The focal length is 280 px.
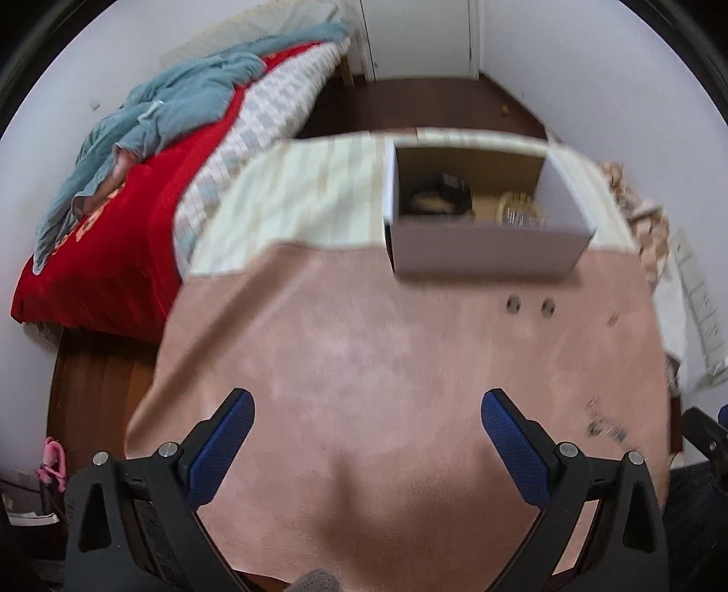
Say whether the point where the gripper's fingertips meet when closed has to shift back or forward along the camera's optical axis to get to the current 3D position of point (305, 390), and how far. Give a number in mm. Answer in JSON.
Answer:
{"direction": "forward", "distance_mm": 85}

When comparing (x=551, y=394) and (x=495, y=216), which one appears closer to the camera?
(x=551, y=394)

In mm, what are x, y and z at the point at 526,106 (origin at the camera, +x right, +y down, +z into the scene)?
(939, -1184, 1106)

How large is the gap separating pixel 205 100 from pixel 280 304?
603 millimetres

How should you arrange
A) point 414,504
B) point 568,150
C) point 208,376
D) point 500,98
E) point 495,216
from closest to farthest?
point 414,504
point 208,376
point 495,216
point 568,150
point 500,98

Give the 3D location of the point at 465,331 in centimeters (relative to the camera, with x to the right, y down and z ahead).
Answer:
(8.2, 1.8, 22.0)

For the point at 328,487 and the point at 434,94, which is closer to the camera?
the point at 328,487

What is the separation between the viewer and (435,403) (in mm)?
198

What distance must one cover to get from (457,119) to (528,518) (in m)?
1.639

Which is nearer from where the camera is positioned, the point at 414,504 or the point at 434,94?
the point at 414,504

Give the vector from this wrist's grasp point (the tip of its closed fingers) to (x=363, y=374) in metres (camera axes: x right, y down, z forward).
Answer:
(-0.002, 0.016, 0.086)

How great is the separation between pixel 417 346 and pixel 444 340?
0.023 m

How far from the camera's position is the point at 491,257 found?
217 millimetres

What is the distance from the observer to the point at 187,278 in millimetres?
291

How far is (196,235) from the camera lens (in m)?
0.329

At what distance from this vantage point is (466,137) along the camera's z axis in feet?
1.148

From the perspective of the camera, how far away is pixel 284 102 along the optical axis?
0.532 metres

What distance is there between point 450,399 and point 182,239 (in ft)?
1.253

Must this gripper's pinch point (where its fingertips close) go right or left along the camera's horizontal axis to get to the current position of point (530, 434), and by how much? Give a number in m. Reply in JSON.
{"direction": "right", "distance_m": 0.054}

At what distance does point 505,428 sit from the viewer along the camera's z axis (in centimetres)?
8.6

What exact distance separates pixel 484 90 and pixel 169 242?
216.6 cm

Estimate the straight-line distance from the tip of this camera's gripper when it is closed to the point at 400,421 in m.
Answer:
0.086

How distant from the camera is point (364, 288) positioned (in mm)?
252

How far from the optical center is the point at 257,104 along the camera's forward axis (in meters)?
0.509

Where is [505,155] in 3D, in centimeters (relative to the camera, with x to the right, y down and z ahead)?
(14.8, -16.2, 23.5)

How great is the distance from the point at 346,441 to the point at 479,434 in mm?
101

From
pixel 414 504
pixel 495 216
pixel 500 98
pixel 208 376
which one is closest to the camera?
pixel 414 504
